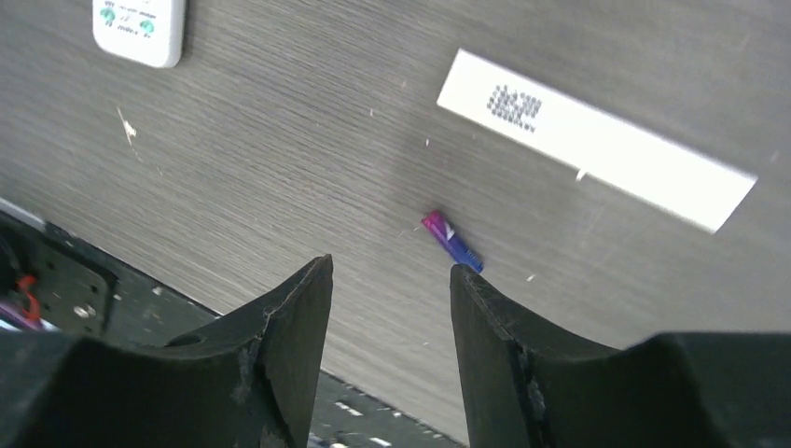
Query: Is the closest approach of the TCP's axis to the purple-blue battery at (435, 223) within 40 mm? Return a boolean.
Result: False
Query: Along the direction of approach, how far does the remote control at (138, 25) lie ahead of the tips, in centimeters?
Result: 13.8 cm.
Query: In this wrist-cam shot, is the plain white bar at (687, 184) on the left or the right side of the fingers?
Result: Right.
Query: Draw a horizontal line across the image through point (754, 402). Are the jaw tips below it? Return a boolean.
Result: False.
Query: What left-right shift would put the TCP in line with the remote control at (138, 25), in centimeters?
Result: 13.7 cm left.
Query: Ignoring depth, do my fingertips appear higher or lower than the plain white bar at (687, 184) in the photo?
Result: Lower.
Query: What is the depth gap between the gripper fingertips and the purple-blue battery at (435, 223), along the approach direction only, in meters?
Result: 0.062 m.
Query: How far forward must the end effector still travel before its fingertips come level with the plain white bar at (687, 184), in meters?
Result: 0.056 m.
